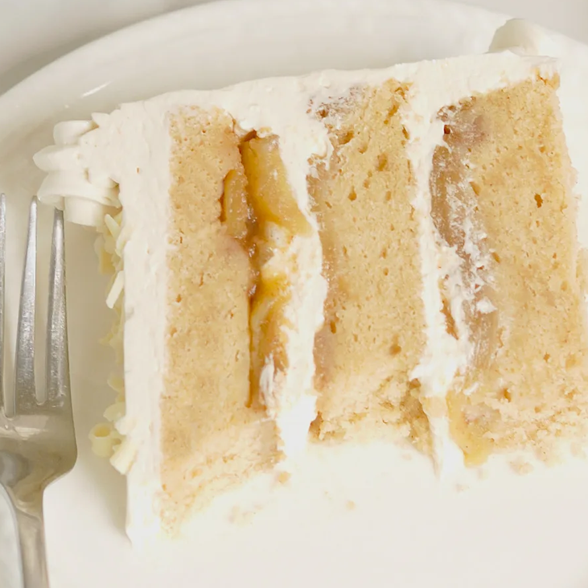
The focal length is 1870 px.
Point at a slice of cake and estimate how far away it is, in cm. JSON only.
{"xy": [335, 270], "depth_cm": 42.4}
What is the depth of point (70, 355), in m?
0.423
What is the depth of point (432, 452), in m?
0.418
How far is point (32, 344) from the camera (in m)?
0.415
